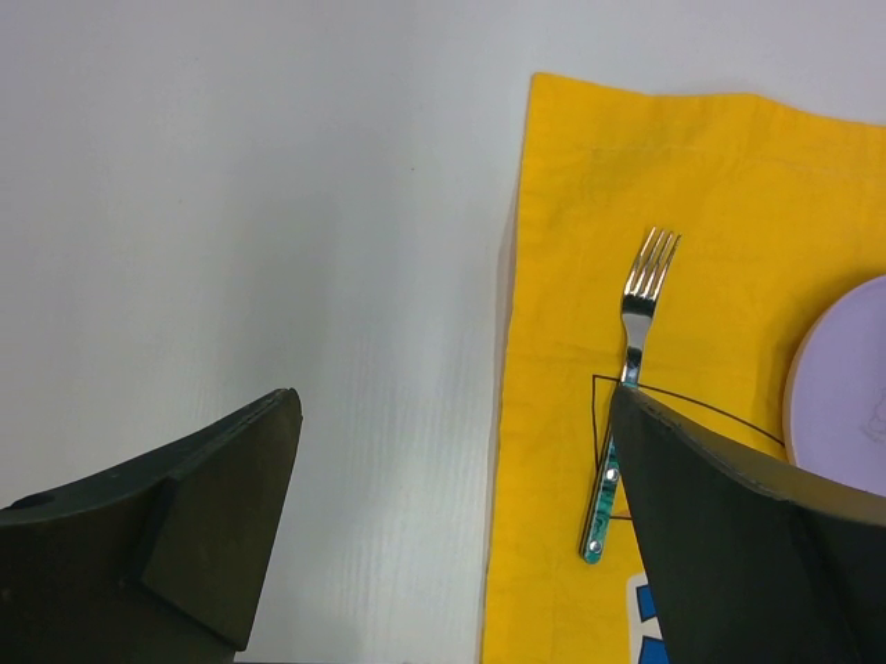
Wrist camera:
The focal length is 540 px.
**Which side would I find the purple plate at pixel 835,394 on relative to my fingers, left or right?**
right

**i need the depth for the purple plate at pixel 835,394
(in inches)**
14 in

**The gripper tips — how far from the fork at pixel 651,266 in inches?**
10 in

